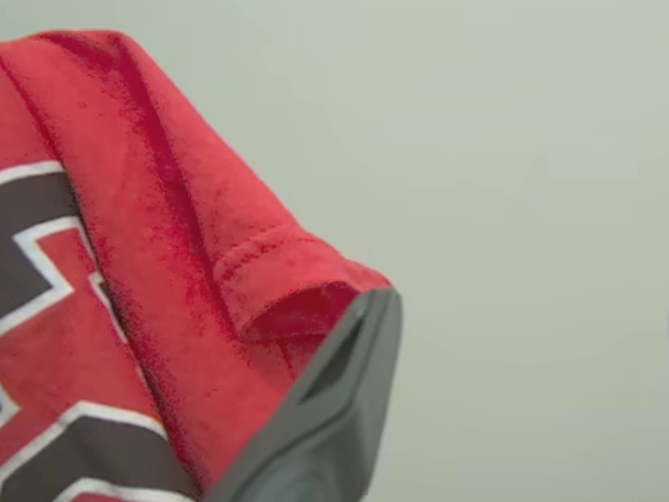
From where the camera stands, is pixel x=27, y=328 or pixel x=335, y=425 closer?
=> Pixel x=335, y=425.
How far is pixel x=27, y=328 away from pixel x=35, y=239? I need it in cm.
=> Approx. 1.9 cm.
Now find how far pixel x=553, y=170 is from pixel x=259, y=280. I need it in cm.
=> Approx. 54.2 cm.
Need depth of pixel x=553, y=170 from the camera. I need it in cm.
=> Approx. 64.6 cm.
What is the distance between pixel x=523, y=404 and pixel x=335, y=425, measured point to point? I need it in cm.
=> Approx. 67.2 cm.
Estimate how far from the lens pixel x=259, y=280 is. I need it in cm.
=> Approx. 15.9 cm.
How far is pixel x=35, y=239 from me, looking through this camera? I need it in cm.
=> Approx. 16.4 cm.
